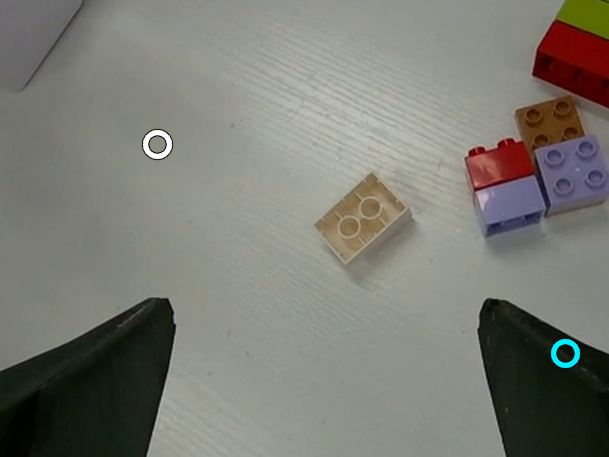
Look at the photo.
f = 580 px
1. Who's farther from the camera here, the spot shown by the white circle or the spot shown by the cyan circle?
the spot shown by the white circle
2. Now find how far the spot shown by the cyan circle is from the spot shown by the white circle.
33.7 cm
